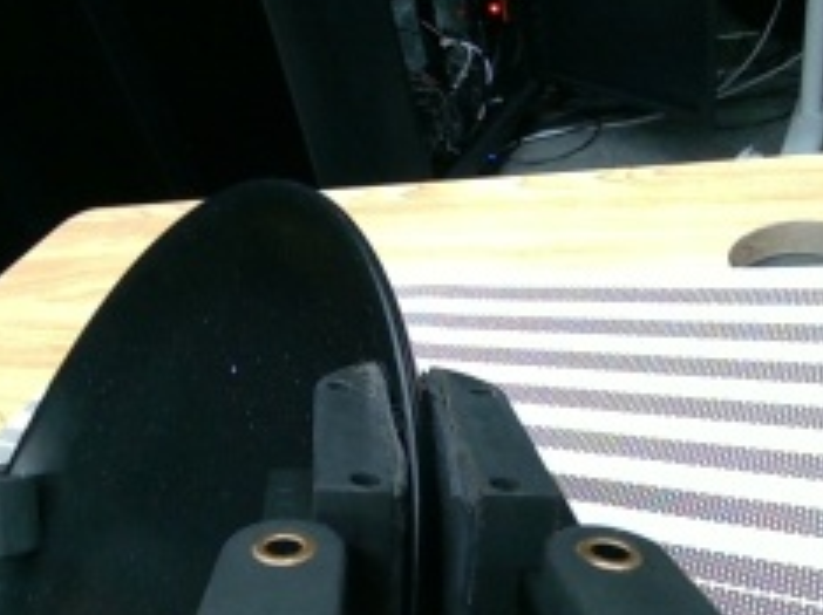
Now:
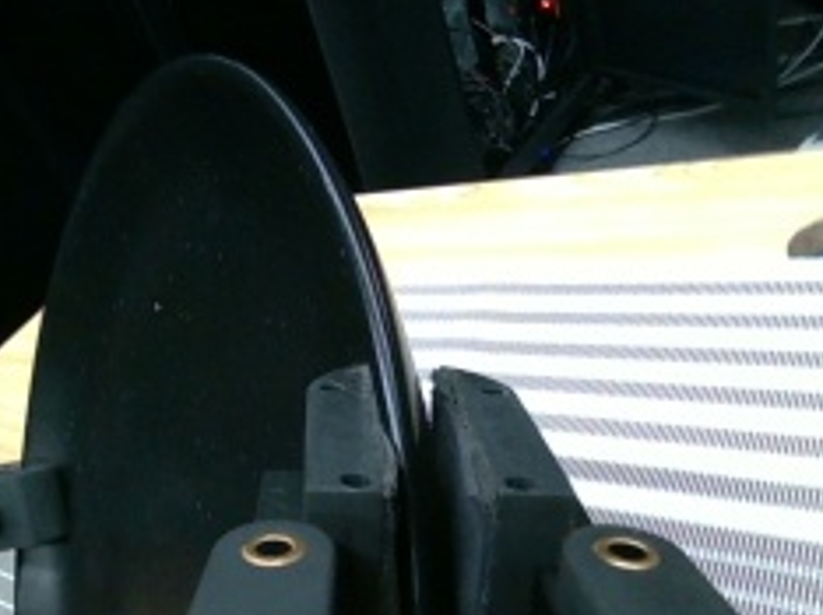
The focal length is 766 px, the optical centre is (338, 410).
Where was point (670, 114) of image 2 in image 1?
[613, 122]
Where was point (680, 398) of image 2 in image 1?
[621, 407]
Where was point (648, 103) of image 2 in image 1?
[593, 110]
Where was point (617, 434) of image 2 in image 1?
[557, 443]
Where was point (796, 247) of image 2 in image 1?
[737, 255]
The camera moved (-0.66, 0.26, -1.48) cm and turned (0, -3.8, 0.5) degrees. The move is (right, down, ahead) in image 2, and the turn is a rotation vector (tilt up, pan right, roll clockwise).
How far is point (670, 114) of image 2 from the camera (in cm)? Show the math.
In image 1: (613, 122)
Lens distortion: small
Corrected for the turn = (613, 122) rotated by (0, 3.8, -0.5) degrees = (669, 112)
Parallax in y = 112 − 114 = -2 px, too small to triangulate
Depth ≈ 177.7 cm
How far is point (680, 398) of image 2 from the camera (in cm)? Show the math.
In image 1: (621, 407)
Lens distortion: small
Corrected for the turn = (621, 407) rotated by (0, 3.8, -0.5) degrees = (680, 404)
Parallax in y = 404 − 398 = 6 px, too small to triangulate
Depth ≈ 29.6 cm
